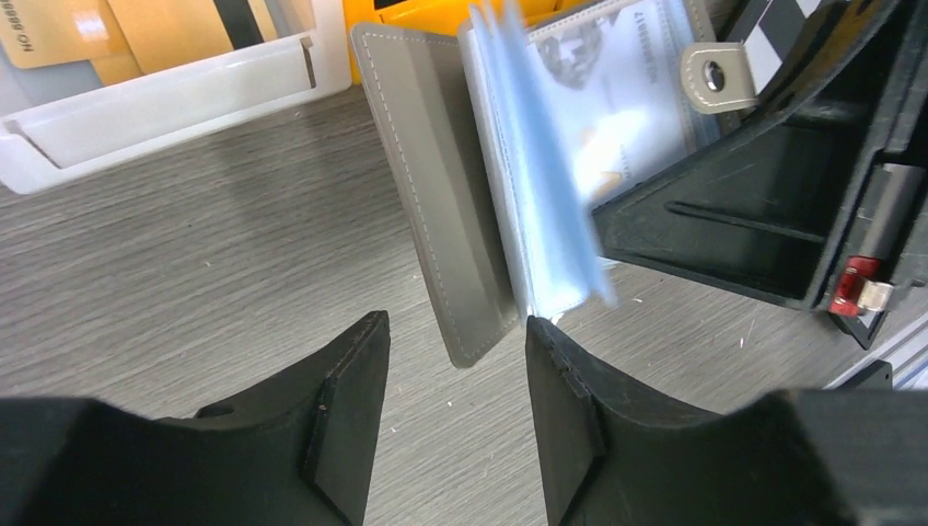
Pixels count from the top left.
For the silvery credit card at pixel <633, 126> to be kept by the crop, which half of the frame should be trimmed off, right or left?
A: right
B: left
B
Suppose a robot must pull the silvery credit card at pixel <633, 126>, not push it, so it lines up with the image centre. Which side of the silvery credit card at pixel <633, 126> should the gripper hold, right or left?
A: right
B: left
B
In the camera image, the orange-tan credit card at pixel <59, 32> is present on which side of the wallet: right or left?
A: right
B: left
B
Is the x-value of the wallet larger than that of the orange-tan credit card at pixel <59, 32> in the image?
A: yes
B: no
A
